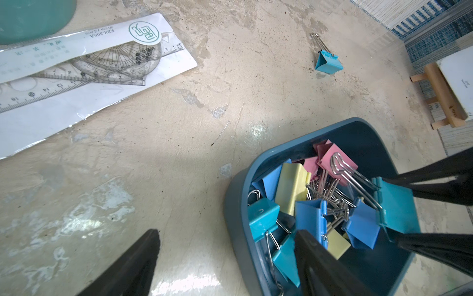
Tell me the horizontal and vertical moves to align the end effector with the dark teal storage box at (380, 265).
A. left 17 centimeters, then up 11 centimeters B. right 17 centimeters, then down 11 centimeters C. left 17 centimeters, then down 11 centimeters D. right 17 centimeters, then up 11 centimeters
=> B.
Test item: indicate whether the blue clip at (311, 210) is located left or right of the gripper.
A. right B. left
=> A.
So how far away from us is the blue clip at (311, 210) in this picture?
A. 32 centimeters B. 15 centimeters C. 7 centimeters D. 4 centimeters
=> B.
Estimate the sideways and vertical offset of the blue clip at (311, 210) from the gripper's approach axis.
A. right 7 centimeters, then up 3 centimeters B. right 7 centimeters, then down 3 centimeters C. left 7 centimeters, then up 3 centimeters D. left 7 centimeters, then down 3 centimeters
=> B.
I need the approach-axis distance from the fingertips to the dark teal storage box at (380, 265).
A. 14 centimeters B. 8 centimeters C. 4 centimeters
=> C.
